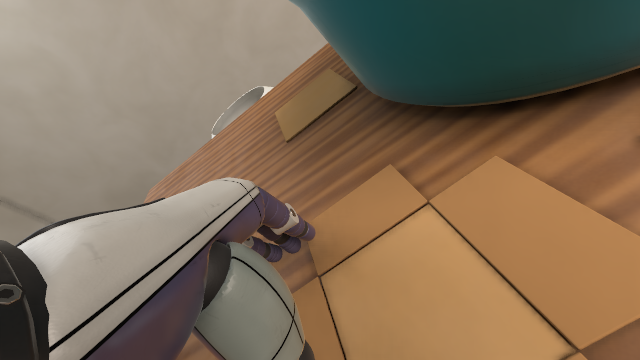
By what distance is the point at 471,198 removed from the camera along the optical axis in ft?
0.542

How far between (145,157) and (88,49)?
0.721 meters

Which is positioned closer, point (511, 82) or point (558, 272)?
point (558, 272)

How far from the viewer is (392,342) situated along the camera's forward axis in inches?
5.60

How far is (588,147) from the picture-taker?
0.151 m

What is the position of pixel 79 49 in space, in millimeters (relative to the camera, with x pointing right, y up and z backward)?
(-1382, 750, -1449)

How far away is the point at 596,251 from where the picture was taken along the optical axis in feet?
0.384

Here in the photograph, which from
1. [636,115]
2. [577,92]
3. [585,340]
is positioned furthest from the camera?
[577,92]

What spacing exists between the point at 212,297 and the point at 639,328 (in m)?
0.163

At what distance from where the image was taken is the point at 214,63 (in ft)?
5.476

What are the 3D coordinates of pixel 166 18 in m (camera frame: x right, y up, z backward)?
(-0.901, 0.947, -1.479)

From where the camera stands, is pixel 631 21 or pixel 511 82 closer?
pixel 631 21

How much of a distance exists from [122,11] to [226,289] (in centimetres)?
197.7

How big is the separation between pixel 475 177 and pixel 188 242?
17.7 centimetres

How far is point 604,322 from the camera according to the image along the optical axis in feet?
0.338

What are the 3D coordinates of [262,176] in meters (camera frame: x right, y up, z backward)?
(-0.081, 0.005, -0.356)

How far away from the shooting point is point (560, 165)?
153 millimetres

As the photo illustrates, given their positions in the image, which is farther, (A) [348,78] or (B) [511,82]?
(A) [348,78]

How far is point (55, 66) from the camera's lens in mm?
1460

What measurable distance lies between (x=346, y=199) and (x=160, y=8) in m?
1.838

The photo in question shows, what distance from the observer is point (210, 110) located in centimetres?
182.1

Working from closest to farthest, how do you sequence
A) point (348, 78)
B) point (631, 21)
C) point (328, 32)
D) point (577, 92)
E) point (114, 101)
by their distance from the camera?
point (631, 21), point (577, 92), point (328, 32), point (348, 78), point (114, 101)

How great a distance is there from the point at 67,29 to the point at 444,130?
2059 millimetres
